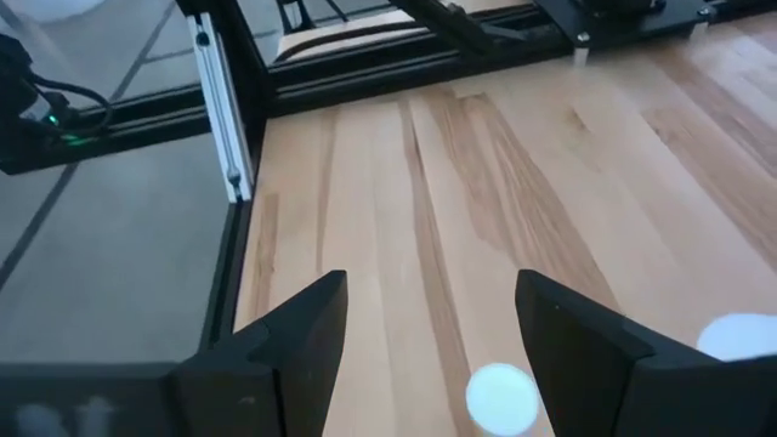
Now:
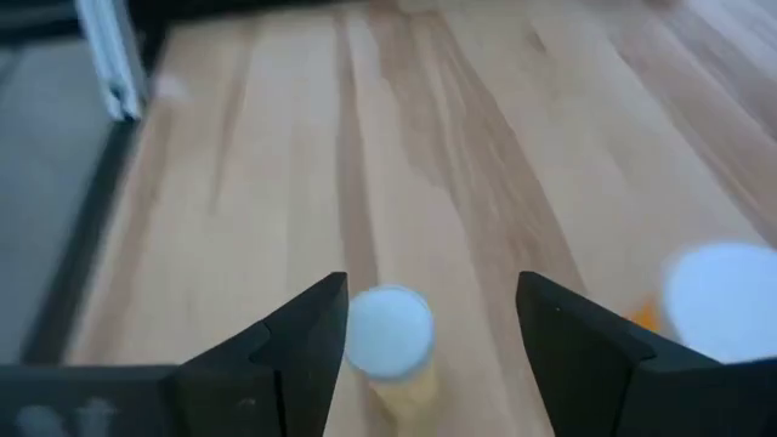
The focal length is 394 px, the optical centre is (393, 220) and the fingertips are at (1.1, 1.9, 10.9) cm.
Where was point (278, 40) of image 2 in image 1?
[355, 128]
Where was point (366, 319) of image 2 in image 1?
[483, 392]
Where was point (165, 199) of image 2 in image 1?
[279, 270]
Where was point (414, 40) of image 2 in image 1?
[469, 122]
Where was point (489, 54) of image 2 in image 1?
[536, 132]
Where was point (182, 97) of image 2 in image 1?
[282, 181]
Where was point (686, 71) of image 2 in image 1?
[713, 140]
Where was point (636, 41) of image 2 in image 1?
[665, 115]
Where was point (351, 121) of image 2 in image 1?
[423, 198]
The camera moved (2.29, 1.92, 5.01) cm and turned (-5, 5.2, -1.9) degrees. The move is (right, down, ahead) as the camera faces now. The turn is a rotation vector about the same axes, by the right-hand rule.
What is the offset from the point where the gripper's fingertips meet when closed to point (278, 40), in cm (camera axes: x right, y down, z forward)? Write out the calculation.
In image 1: (355, 128)
Lens distortion: small
Without the rotation = (355, 128) rotated by (5, -5.2, 1.9) degrees = (321, 88)
Disparity in y = 88 - 40 = 48 px
Pixels from centre = 88 - 220 = -132 px
Depth = (focal length · move down - pixels from centre · move ahead) / disparity = (394 · 1.92 - (-132) · 5.01) / 48 = (756.48 - (-661.32)) / 48 = 1417.8 / 48 = 29.5 cm
Right of the camera ≈ -8.8 cm
Down from the camera ≈ -13.6 cm
From the fingertips = (right, down, depth) - fingertips = (-8.8, -13.6, 29.5) - (1.1, 1.9, 10.9) = (-9.9, -15.5, 18.6) cm
Between the fingers? no
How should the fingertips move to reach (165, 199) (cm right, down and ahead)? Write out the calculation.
In image 1: (279, 270)
Lens distortion: small
Without the rotation = (279, 270) rotated by (5, -5.2, 1.9) degrees = (239, 232)
Disparity in x = 239 - 165 = 74 px
Pixels from centre = 239 - 393 = -154 px
Depth = (focal length · move right - pixels from centre · move ahead) / disparity = (394 · 2.29 - (-154) · 5.01) / 74 = (902.26 - (-771.54)) / 74 = 1673.8 / 74 = 22.6 cm
Right of the camera = (x - centre x) · depth / focal length = (165 - 393) · 22.6 / 394 = -13.1 cm
Down from the camera = (y - centre y) · depth / focal length = (199 - 220) · 22.6 / 394 = -1.2 cm
From the fingertips = (right, down, depth) - fingertips = (-13.1, -1.2, 22.6) - (1.1, 1.9, 10.9) = (-14.2, -3.1, 11.7) cm
Between the fingers? no
